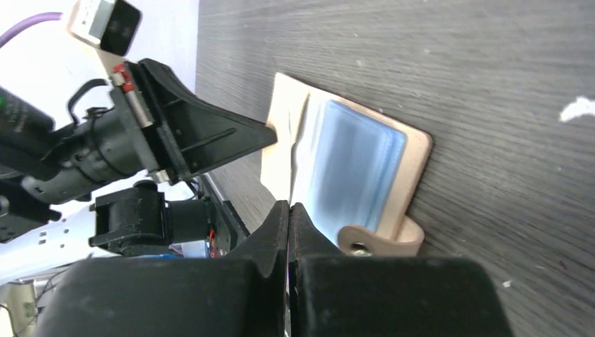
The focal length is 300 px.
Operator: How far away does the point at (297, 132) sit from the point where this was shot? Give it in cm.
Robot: about 23.2 centimetres
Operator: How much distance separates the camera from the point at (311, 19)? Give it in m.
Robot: about 0.216 metres
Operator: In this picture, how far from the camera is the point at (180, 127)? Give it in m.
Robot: about 0.250 metres
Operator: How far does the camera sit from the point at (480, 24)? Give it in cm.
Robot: about 11.3 centimetres
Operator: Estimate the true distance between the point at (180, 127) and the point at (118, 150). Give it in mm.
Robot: about 52 millimetres
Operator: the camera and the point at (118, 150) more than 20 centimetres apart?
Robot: yes
